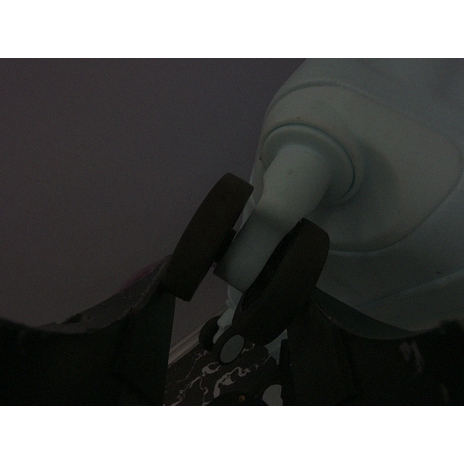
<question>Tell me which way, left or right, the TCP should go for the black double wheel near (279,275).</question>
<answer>Right.</answer>
